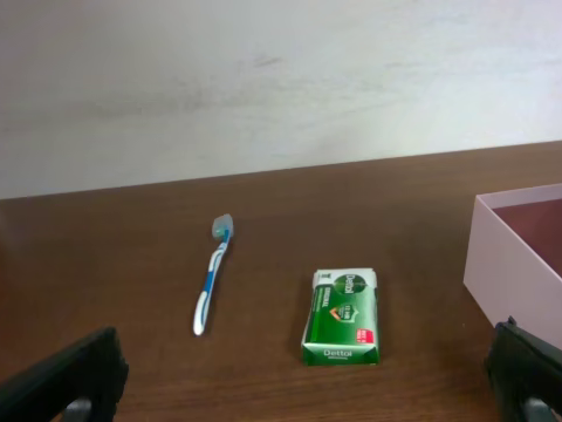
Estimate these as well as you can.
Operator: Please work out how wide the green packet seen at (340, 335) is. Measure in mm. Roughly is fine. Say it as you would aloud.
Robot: fifty-three millimetres
